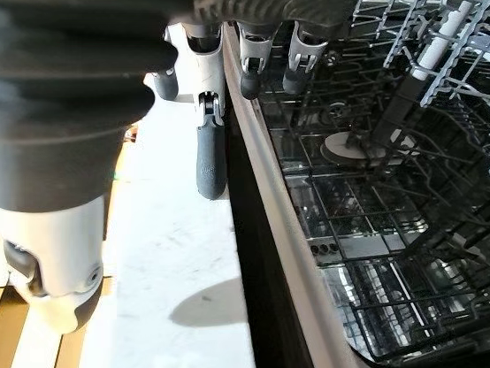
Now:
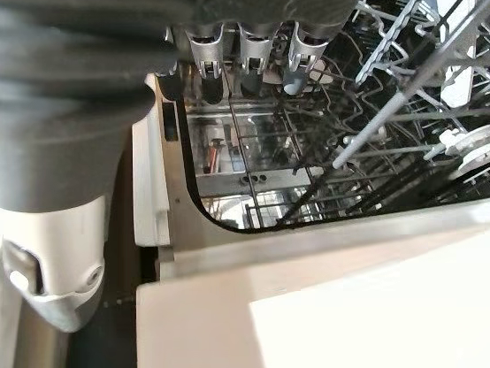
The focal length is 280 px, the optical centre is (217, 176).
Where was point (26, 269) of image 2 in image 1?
on the gripper
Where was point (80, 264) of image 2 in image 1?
on the gripper
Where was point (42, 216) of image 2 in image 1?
on the gripper
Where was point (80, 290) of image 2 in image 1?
on the gripper
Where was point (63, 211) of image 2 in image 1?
on the gripper
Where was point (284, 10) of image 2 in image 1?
on the gripper
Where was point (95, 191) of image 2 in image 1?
on the gripper
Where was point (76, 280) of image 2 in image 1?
on the gripper
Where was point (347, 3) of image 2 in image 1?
on the gripper
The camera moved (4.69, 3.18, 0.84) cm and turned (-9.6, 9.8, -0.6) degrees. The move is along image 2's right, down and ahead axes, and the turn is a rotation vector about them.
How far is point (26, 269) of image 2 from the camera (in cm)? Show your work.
Match in image 1: it moves with the camera, so can't triangulate
Estimated depth ≈ 6.7 cm
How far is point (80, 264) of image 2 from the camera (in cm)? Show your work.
Match in image 1: it moves with the camera, so can't triangulate
Estimated depth ≈ 7.2 cm
